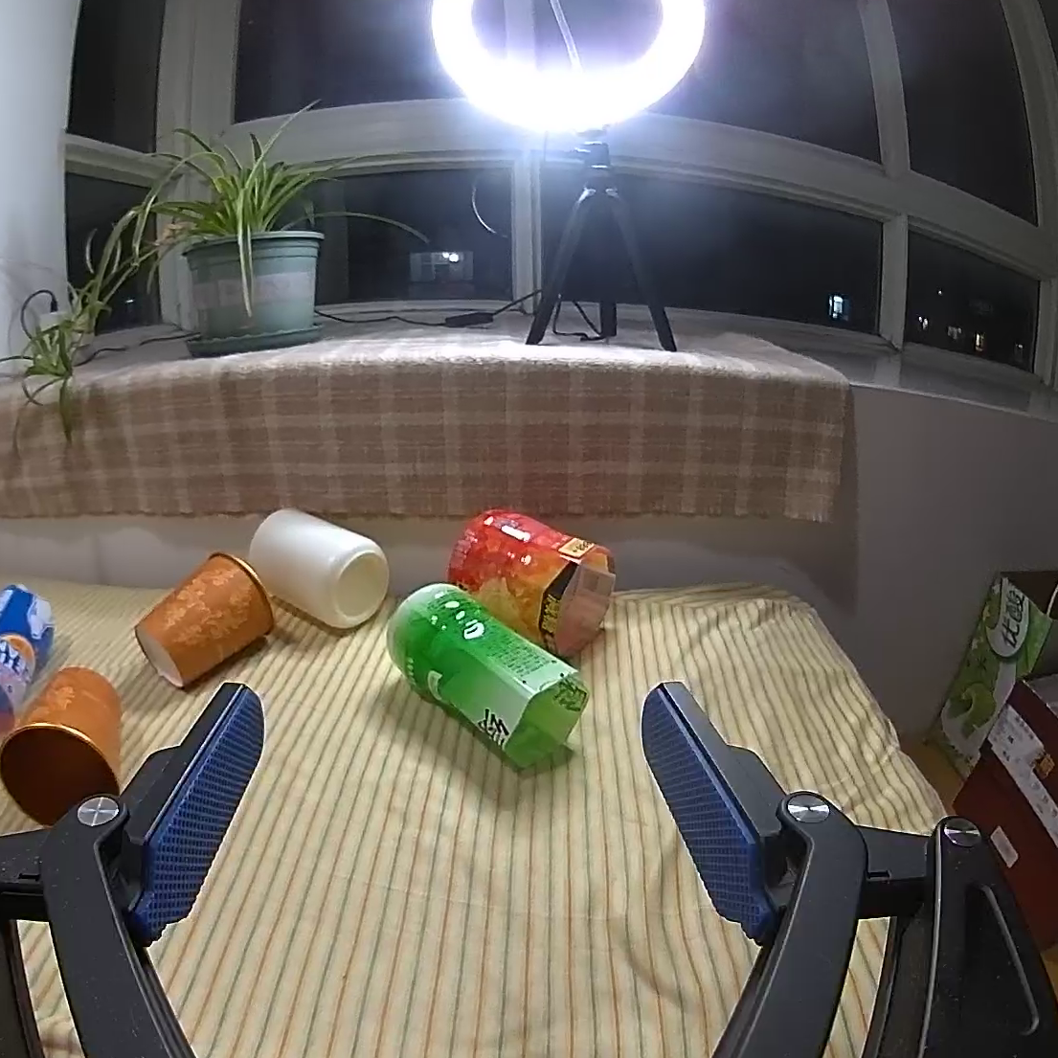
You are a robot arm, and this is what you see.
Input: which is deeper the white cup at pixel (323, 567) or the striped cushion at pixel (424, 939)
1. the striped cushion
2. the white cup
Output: 2
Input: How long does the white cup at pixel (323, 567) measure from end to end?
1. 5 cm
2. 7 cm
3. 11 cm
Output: 3
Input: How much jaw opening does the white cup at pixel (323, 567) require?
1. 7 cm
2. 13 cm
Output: 1
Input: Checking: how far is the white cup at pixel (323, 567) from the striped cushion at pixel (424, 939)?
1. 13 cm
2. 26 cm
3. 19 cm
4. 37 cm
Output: 2
